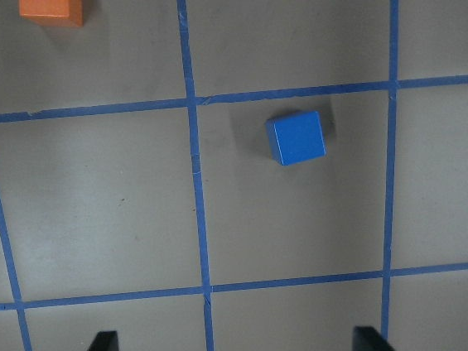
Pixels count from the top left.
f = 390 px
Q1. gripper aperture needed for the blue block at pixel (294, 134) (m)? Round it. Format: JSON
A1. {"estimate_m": 0.06}

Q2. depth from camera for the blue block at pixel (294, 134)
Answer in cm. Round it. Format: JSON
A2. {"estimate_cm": 41}

